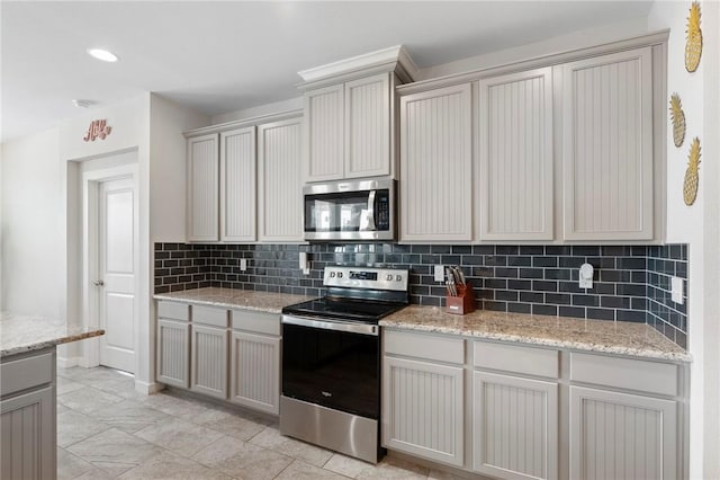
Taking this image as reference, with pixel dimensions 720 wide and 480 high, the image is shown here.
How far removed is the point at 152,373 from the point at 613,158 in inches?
157

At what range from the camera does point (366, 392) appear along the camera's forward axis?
87.8 inches

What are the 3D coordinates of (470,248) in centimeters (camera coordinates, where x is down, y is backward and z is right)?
(6, -254, 81)

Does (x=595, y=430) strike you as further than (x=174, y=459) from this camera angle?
No

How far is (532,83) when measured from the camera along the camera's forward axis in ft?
6.96

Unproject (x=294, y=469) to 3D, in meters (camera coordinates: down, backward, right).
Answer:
(1.42, -2.16, -0.41)

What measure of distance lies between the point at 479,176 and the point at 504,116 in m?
0.39

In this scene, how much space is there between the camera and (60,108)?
3635 mm

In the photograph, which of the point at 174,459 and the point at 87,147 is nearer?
the point at 174,459

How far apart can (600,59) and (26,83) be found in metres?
4.42

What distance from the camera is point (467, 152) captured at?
229cm

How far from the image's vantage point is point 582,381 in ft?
5.69

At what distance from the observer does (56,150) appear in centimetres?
427

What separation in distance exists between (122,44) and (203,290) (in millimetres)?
2202

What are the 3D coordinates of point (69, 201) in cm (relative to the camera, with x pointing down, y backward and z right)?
(-44, -394, -328)

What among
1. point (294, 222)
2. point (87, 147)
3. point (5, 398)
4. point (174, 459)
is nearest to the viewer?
point (5, 398)

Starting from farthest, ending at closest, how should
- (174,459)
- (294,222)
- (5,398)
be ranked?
(294,222)
(174,459)
(5,398)

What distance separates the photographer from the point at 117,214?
386 centimetres

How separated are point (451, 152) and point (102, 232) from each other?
3968 millimetres

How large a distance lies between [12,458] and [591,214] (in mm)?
3047

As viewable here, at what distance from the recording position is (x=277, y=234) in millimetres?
3100

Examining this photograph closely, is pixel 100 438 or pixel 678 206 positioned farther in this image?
pixel 100 438

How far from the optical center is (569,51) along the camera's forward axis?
2.01 metres
